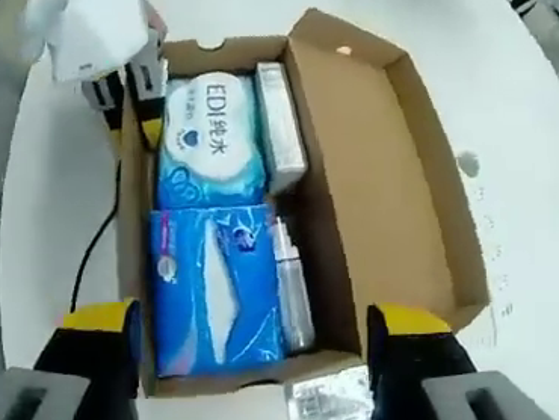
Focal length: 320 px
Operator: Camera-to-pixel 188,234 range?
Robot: 23.9 cm
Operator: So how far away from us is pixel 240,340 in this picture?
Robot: 22.4 cm
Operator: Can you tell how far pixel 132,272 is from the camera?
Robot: 20.5 cm
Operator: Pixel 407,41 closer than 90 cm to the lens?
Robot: yes
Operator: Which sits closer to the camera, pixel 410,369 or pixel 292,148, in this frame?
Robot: pixel 410,369
